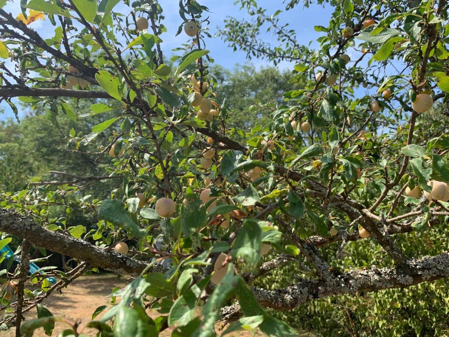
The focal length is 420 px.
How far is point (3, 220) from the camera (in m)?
0.461
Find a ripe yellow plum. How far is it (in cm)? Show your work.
Location: (219, 269)
Endpoints: (215, 284), (224, 253)
Size in the image = √((224 − 215)² + (284 − 253)²) = 32 px
Actual size ≈ 2.8 cm
Depth = focal length × actual size / size in the image = 420 × 2.8 / 32 = 36.8 cm
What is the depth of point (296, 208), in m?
0.419
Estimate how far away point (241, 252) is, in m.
0.274
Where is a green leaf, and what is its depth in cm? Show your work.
Location: (186, 304)
Endpoints: (170, 325), (207, 277)
Size in the image = √((207 − 170)² + (325 − 277)²) = 61 px
Actual size ≈ 3.9 cm
Depth = focal length × actual size / size in the image = 420 × 3.9 / 61 = 26.9 cm
